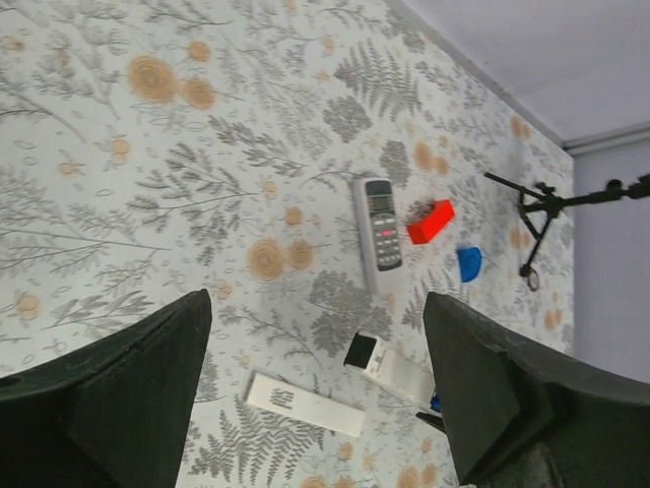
Question: Is it the case that the small tripod near column 538, row 208 lies farther from the camera than the blue cap near column 470, row 262?
Answer: Yes.

Question: How far does the small tripod near column 538, row 208 sit from the blue cap near column 470, row 262?
Answer: Around 19.2 cm, point to point.

Question: Of the point at column 447, row 418 and the point at column 364, row 292, which one is farther from the camera?
Answer: The point at column 364, row 292 is further.

Question: Could you estimate how far the red block near column 430, row 220 is from the camera?
Answer: Approximately 54.8 cm.

